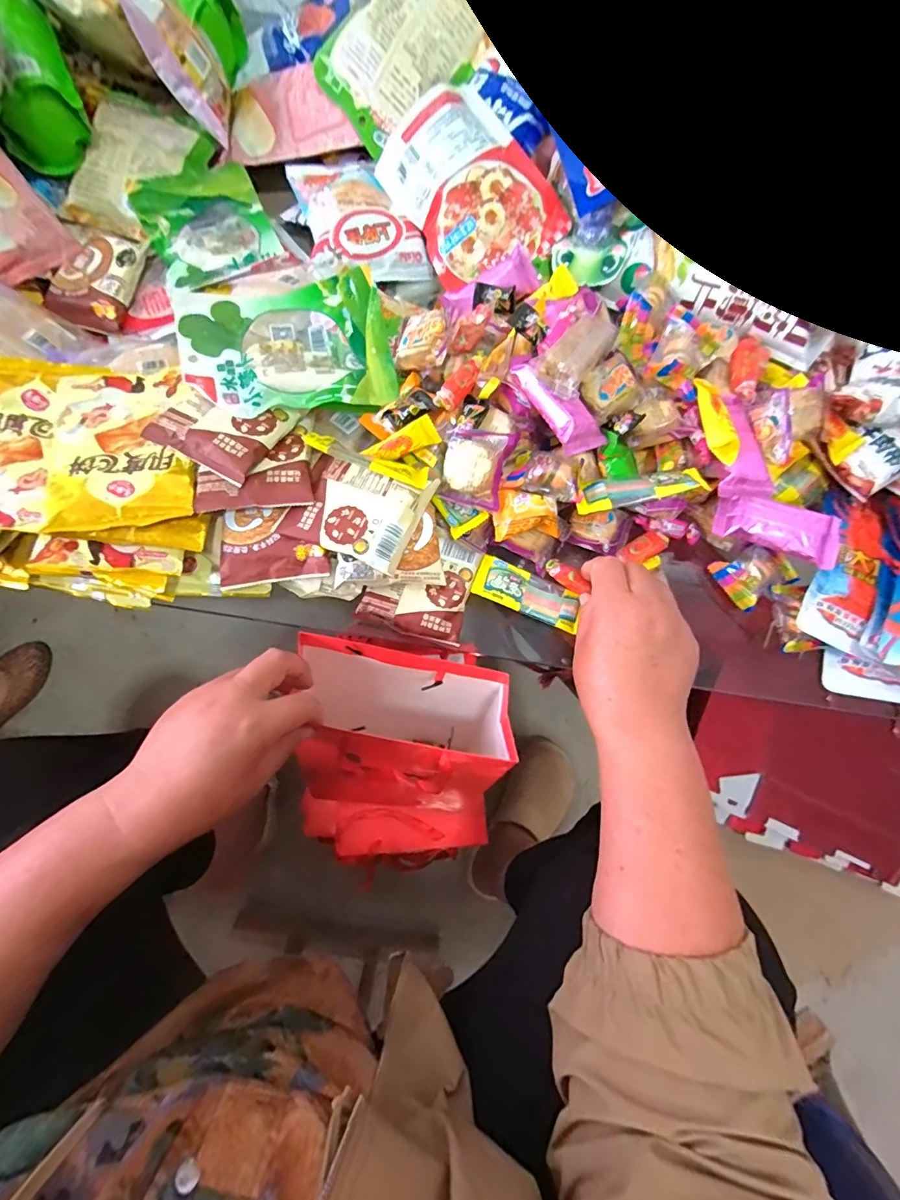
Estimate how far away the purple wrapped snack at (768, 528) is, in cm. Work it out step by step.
Edge pixels: (715, 510), (840, 546)
Real size ~ 10.7 cm
Apparent size = sqrt((840 - 715)**2 + (546 - 510)**2) = 130 px
Focal length ~ 440 px
Depth = focal length * real size / apparent size = 440 * 10.7 / 130 = 36.2 cm
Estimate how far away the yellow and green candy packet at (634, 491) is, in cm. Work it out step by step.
Edge pixels: (575, 503), (709, 485)
Real size ~ 10.7 cm
Apparent size = sqrt((709 - 575)**2 + (503 - 485)**2) = 135 px
Depth = focal length * real size / apparent size = 440 * 10.7 / 135 = 34.9 cm
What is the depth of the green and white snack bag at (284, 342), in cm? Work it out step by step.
Edge pixels: (179, 359), (393, 332)
Real size ~ 17.9 cm
Apparent size = sqrt((393 - 179)**2 + (359 - 332)**2) = 216 px
Depth = focal length * real size / apparent size = 440 * 17.9 / 216 = 36.5 cm
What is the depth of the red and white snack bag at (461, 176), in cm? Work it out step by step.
Edge pixels: (429, 90), (533, 260)
Real size ~ 18.7 cm
Apparent size = sqrt((533 - 429)**2 + (260 - 90)**2) = 199 px
Depth = focal length * real size / apparent size = 440 * 18.7 / 199 = 41.3 cm
